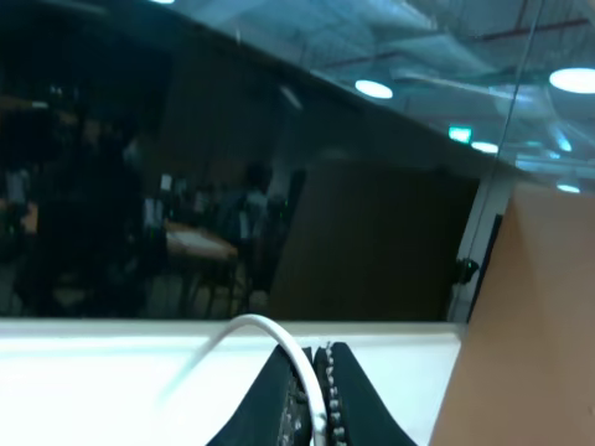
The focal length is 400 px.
Estimate depth: pixel (319, 228).
Answer: Approximately 774 mm.
Report the depth value at pixel (44, 114).
Answer: Approximately 516 mm.
What's the range from the camera to pixel (336, 73)?
Answer: Approximately 739 mm.
Looking from the camera, how much further away is pixel (537, 374) than pixel (228, 100)?
Answer: Approximately 191 mm.
What's the camera's distance to pixel (355, 297)?
Answer: Approximately 856 mm.
I want to know how far pixel (360, 160) is from the camera.
Answer: Approximately 798 mm.
What's the length of the vector from pixel (319, 228) to pixel (360, 160)?
Answer: Approximately 160 mm.
I'm wondering how far pixel (336, 73) is from pixel (537, 374).
Answer: Approximately 746 mm.
